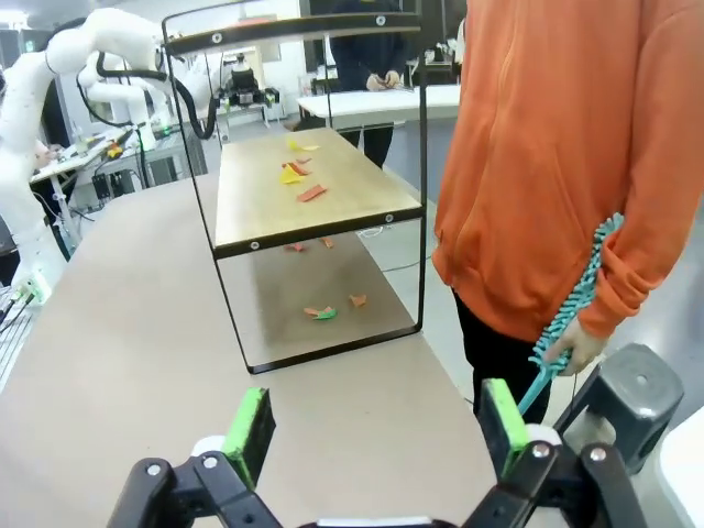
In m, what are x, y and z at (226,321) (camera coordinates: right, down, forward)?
(-0.157, 0.063, 0.530)

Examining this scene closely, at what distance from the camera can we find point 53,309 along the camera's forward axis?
63.9 cm

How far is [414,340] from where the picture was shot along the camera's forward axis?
446mm

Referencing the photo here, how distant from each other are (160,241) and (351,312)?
0.507 metres

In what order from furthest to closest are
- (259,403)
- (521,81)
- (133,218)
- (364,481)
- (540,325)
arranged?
(133,218) > (540,325) > (521,81) > (364,481) > (259,403)

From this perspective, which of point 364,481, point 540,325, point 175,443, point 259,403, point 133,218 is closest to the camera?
point 259,403

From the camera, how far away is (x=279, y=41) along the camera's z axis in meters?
0.314

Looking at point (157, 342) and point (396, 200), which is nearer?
point (396, 200)

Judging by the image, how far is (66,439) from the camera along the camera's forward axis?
37.8 cm

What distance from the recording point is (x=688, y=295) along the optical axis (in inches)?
65.61

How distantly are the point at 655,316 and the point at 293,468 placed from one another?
2.088 m

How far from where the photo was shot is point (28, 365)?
503 mm

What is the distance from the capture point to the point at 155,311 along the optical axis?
22.79 inches

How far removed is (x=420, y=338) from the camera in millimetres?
447

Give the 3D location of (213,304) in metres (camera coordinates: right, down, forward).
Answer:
(-0.187, 0.042, 0.569)

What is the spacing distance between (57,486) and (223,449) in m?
0.398

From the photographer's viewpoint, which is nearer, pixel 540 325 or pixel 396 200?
pixel 396 200

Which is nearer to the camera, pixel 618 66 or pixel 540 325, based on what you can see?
pixel 618 66

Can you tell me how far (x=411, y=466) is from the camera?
0.312m

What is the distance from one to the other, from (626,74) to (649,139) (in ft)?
0.272

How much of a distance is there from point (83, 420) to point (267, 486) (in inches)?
10.60

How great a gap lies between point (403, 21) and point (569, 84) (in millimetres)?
245

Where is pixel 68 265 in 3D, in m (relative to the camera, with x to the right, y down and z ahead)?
(-0.641, -0.023, 0.795)
